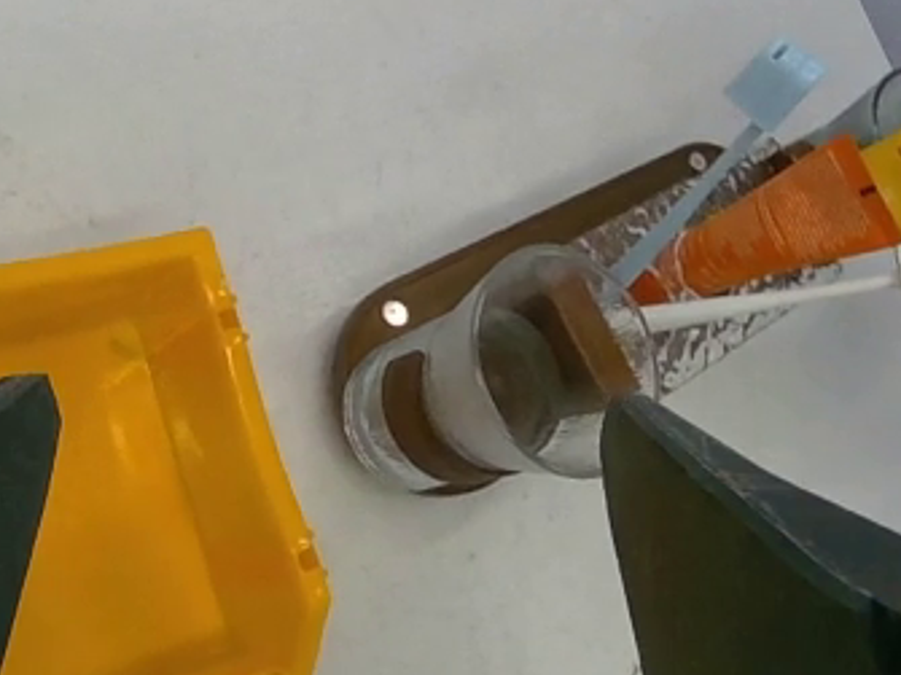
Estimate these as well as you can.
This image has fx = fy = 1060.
Query: I need the approach-axis distance from the fingertips to the toothbrush at <781, 73>.
Result: Roughly 19.5 centimeters.
Query: Should you shift left or right to be lined up with the toothbrush at <781, 73>?
Result: Right.
Query: What's the depth to the orange toothpaste tube at <824, 213>?
Result: Roughly 40.2 centimeters.
Query: How far left or right should I steer the arm to line up with the orange toothpaste tube at <824, 213>?
Result: 17.9 centimeters right.
